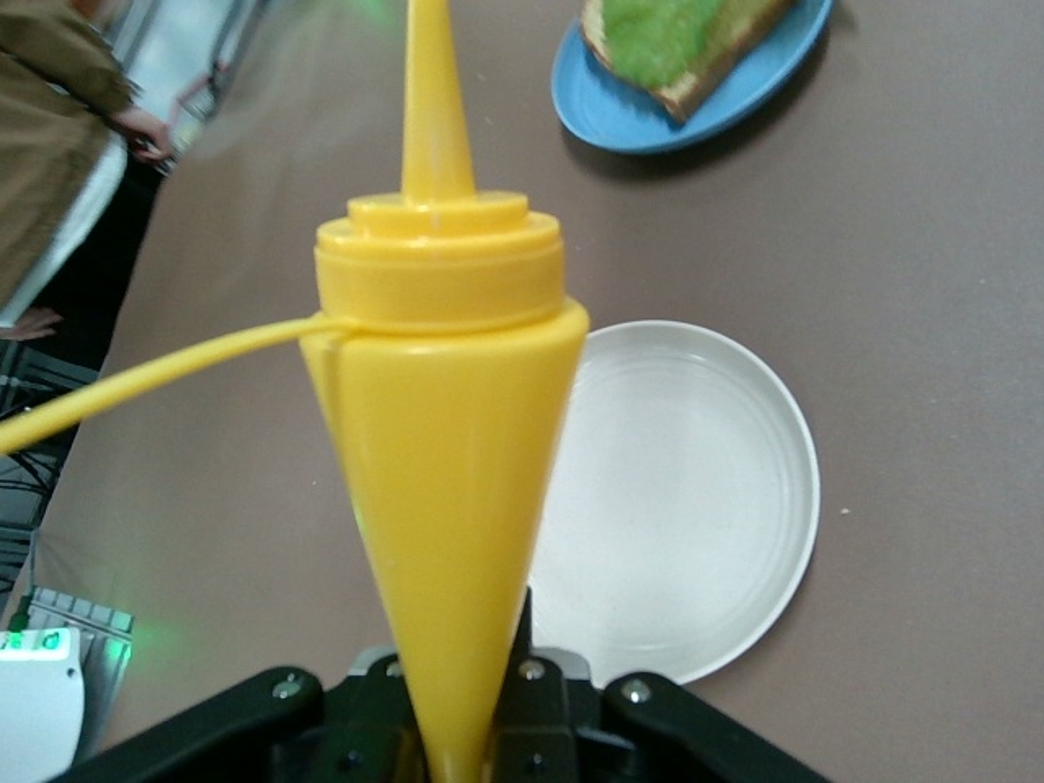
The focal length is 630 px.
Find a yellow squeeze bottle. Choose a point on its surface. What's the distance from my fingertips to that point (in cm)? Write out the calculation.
Where the fingertips would meet: at (484, 623), depth: about 16.4 cm
Yellow squeeze bottle: at (444, 387), depth: about 8.9 cm
Forward = object depth - fingertip depth = 8.9 - 16.4 = -7.5 cm
Right of the fingertips: about -0.1 cm
Down from the fingertips: about -6.1 cm
Straight-line distance = sqrt(forward^2 + right^2 + down^2) = sqrt((-7.5)^2 + (-0.1)^2 + (-6.1)^2) = 9.7 cm
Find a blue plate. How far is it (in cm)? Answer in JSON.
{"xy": [604, 113], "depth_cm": 43.9}
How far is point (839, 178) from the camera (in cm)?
35.1
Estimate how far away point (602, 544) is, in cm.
35.2
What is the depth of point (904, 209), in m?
0.328
